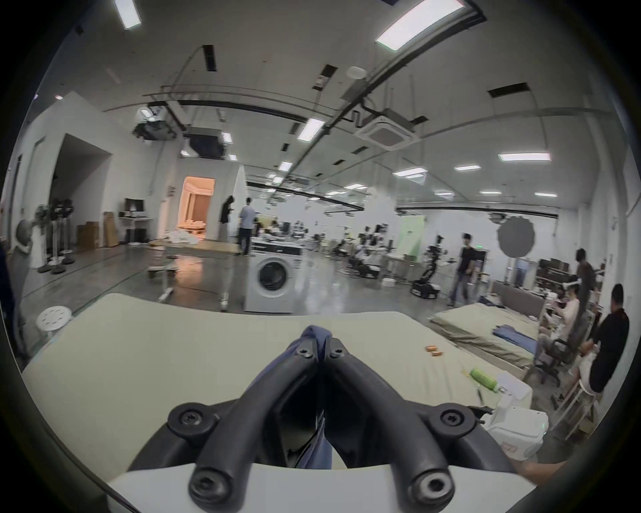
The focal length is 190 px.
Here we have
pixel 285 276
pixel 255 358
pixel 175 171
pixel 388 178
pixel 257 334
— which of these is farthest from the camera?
pixel 388 178

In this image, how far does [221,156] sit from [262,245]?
18.550 ft

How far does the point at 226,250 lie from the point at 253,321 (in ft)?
3.78

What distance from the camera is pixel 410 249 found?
5423 millimetres

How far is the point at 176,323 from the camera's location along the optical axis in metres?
0.66

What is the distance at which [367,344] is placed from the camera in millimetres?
849

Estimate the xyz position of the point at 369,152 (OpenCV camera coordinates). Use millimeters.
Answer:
(2189, -4781, 7618)

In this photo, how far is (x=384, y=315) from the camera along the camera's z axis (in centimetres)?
124.5

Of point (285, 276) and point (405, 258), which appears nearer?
point (285, 276)

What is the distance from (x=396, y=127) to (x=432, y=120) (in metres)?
3.10

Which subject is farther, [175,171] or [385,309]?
[175,171]

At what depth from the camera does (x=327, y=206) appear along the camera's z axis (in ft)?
27.05

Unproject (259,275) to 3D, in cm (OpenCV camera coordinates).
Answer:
(-70.0, 21.1, 208.9)

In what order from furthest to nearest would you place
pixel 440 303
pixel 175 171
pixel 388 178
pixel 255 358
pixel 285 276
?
pixel 388 178
pixel 175 171
pixel 440 303
pixel 285 276
pixel 255 358

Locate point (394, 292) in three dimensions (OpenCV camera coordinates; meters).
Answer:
(1.755, 0.837, 4.243)

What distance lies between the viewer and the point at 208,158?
5408mm

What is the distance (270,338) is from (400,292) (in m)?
4.21

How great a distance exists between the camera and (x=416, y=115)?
4.31 metres

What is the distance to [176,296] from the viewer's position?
1926mm

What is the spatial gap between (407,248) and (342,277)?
236.9 cm

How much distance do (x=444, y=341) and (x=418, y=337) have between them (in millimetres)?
185

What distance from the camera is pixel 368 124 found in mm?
3002

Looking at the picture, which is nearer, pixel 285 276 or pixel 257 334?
pixel 257 334
